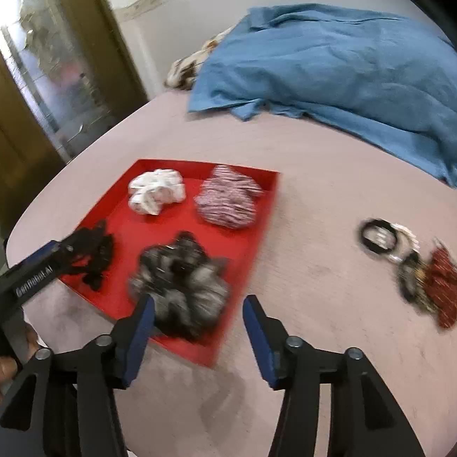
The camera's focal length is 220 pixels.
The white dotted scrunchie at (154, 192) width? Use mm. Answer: approximately 77 mm
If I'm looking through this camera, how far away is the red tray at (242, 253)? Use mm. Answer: approximately 230 mm
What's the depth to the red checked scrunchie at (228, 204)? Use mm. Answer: approximately 232 mm
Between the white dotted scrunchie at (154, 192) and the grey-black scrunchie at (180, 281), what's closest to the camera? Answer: the grey-black scrunchie
